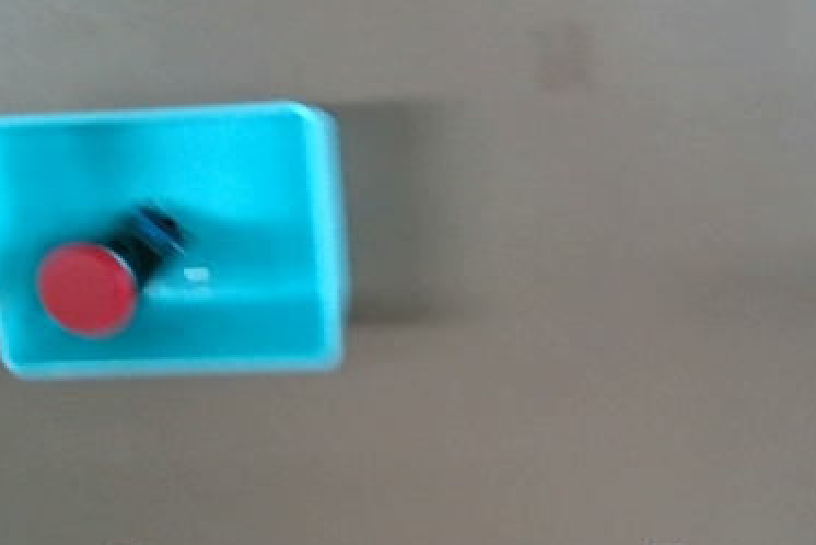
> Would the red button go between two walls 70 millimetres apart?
Yes
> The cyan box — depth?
The cyan box sits about 419 millimetres away.
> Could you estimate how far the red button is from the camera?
Maybe 342 millimetres.
